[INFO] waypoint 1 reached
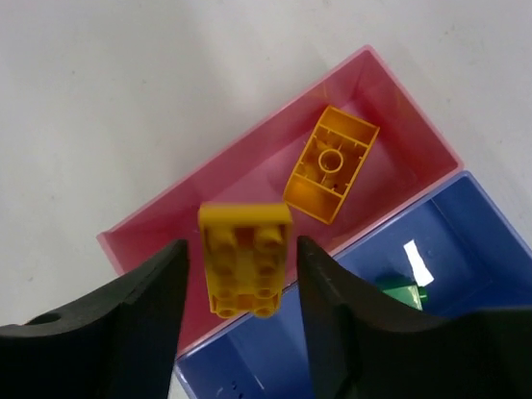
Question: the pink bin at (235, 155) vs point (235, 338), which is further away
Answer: Point (235, 338)

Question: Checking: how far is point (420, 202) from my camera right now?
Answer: 172 mm

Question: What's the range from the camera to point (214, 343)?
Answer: 227 mm

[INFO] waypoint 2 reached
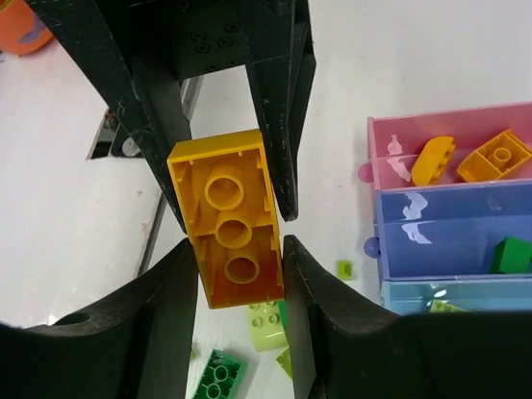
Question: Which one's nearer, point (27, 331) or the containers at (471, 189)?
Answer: Point (27, 331)

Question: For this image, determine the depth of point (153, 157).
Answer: 140 mm

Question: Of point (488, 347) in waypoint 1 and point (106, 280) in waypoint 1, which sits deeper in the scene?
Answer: Point (106, 280) in waypoint 1

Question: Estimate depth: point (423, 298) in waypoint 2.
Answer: 337 mm

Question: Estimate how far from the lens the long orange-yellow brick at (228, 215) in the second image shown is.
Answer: 134 mm

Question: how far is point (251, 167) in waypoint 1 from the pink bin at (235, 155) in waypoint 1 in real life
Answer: 43 mm

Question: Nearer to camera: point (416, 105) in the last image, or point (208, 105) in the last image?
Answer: Point (416, 105) in the last image

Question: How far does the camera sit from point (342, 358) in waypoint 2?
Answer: 50 mm

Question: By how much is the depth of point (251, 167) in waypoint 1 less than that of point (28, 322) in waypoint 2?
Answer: 179 mm

